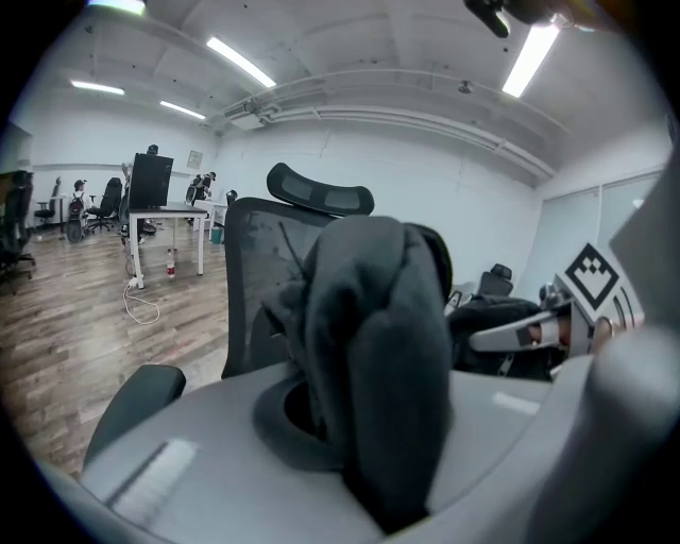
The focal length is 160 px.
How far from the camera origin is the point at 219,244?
2.683 metres

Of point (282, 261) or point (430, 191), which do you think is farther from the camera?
point (430, 191)

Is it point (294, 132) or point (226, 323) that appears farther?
point (294, 132)

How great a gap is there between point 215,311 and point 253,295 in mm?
1198

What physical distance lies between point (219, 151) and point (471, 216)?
6.845 meters

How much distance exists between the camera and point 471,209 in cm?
202.2

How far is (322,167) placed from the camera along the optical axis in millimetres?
2723

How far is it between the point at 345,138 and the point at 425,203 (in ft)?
6.214

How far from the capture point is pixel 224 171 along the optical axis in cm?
362.5

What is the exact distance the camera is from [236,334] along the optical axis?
1.151 feet

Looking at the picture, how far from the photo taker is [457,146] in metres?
1.911

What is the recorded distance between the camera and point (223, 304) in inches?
50.37

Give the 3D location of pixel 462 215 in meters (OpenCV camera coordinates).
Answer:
(1.847, -0.846, 2.083)

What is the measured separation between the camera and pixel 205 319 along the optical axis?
1030 mm

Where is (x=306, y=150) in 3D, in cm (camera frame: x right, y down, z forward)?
(-74.8, -242.7, 277.8)

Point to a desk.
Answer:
(182, 210)

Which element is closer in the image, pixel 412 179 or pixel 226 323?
pixel 226 323

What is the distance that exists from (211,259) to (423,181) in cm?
349.2
